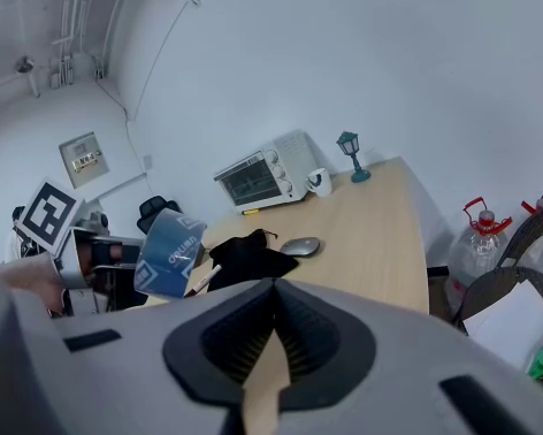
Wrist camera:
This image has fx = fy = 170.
I want to know how far the tape seen at [169, 258] is from the camera. In mm, please. -> Around 134 millimetres
Is the camera more than 580 millimetres away from the spot at pixel [367, 238]? Return a boolean. -> False
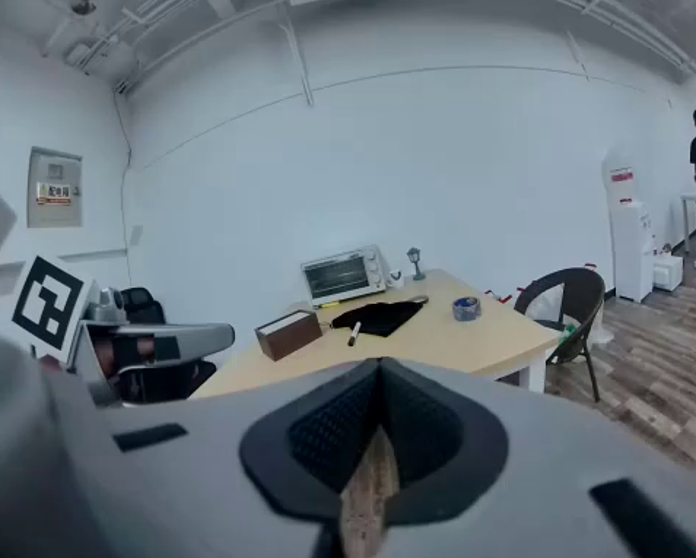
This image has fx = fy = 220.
I want to know how far the tape seen at [464, 308] is from the camera. In mm, please. -> Around 607 millimetres
Is the camera more than 980 millimetres away from the spot at pixel [343, 161]? Return a boolean. -> True
